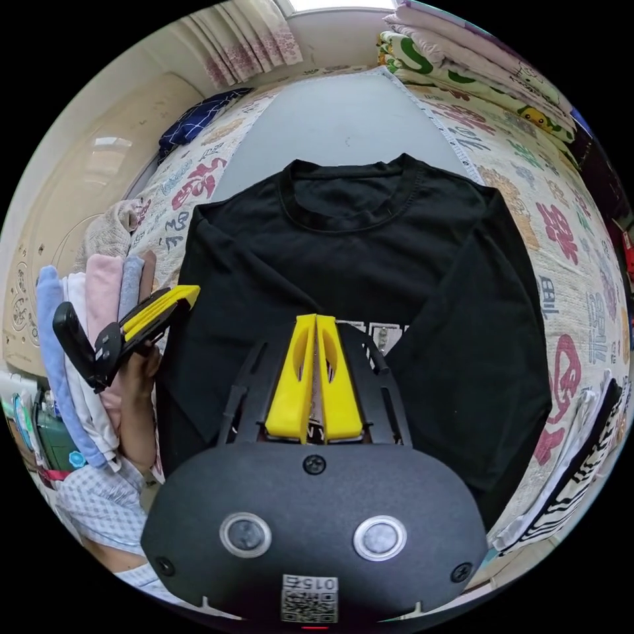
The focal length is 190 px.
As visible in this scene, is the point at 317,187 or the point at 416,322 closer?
the point at 416,322

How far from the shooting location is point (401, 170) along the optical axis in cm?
22.1

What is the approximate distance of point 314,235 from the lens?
242mm

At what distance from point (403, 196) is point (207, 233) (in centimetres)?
32.8

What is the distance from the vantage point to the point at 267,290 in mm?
244

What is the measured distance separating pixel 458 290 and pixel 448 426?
0.514 feet

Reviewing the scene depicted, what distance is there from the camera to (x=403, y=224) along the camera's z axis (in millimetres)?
211

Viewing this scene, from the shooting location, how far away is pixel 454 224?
0.189 m

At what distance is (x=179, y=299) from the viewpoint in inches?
9.81

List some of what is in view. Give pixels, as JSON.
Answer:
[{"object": "grey mat", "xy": [344, 125]}]

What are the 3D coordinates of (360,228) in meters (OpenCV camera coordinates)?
(0.064, -0.125, 0.226)

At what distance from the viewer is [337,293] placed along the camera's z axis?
22.1 cm

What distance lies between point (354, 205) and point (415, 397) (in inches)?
10.42

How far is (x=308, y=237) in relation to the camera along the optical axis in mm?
244

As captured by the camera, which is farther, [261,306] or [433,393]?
[261,306]

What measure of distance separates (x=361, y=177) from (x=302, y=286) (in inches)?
8.23

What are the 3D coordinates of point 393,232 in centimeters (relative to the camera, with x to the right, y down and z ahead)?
(10.6, -11.8, 21.3)

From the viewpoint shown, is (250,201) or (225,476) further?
(250,201)
